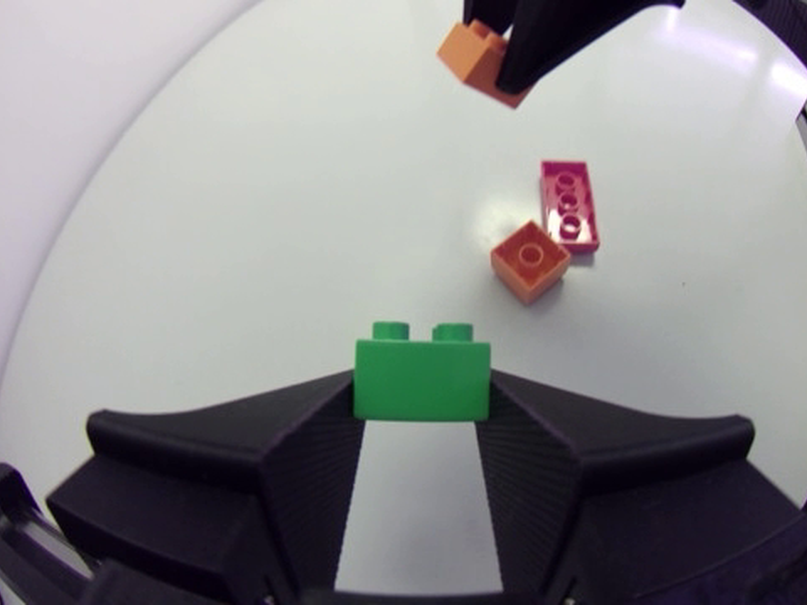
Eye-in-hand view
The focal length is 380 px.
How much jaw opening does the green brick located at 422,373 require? Somewhere near 0.8 in.
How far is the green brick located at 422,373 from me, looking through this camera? It's roughly 3.8 in from the lens.
